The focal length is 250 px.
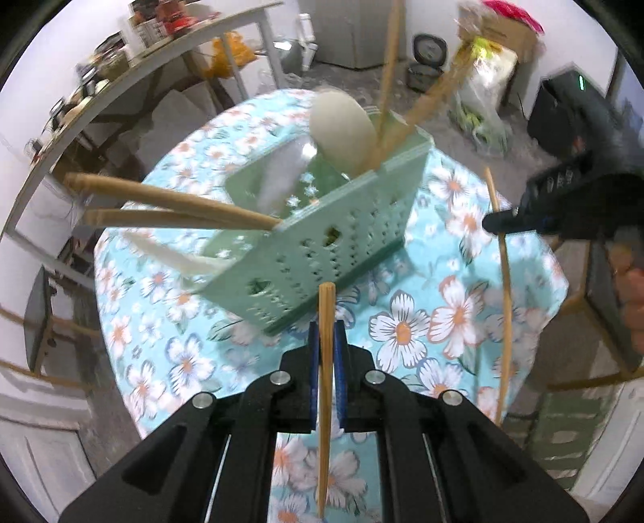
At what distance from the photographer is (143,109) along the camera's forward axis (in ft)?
3.15

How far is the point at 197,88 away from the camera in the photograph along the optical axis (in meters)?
0.87

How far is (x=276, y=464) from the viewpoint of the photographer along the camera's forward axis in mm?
179

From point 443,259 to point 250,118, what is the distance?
40.9 cm

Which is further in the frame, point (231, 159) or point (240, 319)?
point (231, 159)

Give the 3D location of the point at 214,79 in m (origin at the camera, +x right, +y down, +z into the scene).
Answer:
(-0.671, -1.193, 1.083)

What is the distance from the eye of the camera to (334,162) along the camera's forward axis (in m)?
0.14

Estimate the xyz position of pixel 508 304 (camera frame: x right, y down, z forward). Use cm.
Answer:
(14.4, 2.6, 15.0)

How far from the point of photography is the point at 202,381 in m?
0.22

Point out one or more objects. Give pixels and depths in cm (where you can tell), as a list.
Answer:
- green holder [322,246]: 16.6 cm
- pale spoon [342,129]: 11.8 cm
- floral cloth [403,334]: 21.6 cm
- chopstick [325,394]

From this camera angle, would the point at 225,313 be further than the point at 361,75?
No

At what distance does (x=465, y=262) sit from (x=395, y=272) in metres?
0.08

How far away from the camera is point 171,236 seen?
30.9 centimetres

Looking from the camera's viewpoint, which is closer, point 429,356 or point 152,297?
point 429,356

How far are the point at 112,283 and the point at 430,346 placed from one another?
1.502 feet

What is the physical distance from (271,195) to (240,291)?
0.06 m

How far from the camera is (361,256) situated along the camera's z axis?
0.22m

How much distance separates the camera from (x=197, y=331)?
9.69 inches
